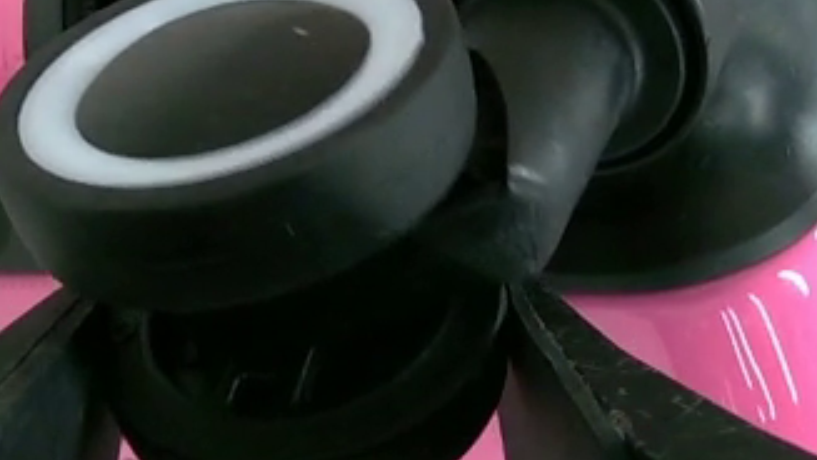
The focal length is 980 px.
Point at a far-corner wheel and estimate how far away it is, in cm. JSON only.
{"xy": [248, 126], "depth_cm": 10.4}
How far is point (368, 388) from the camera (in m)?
0.11
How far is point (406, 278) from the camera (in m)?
0.12
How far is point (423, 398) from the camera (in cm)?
11.3
